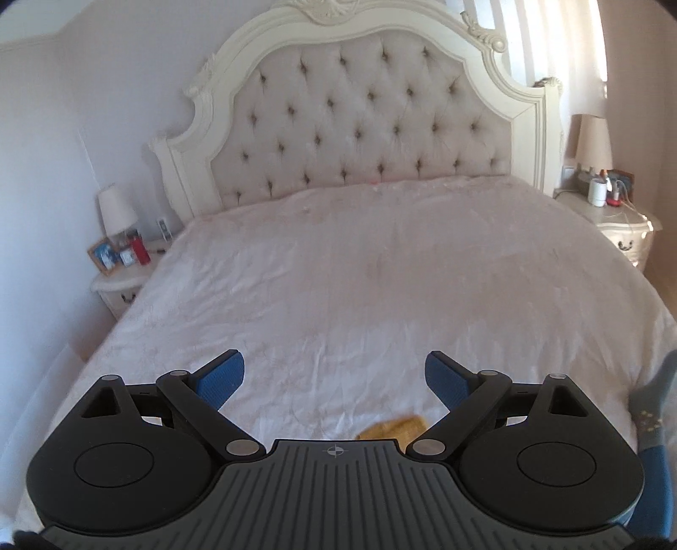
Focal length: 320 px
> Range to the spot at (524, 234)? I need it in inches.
33.1
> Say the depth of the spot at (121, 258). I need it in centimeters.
139.2
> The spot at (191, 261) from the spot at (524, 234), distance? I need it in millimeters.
1149
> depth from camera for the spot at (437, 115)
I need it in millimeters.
1026
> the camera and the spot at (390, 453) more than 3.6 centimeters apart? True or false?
True
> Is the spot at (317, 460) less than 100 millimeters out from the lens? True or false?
True
